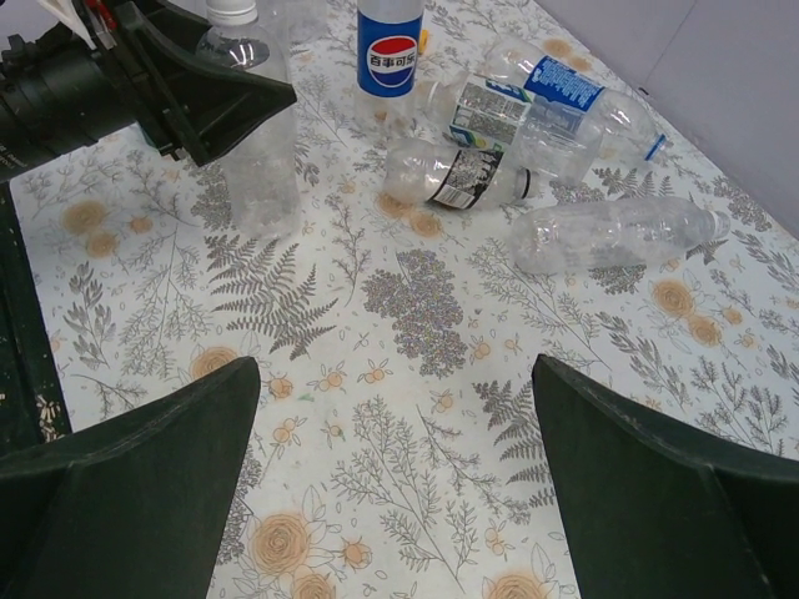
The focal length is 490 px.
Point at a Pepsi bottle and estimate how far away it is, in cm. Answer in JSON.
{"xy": [390, 24], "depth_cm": 41.9}
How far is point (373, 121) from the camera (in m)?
0.524
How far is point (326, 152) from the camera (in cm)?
53.1
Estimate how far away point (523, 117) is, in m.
0.490
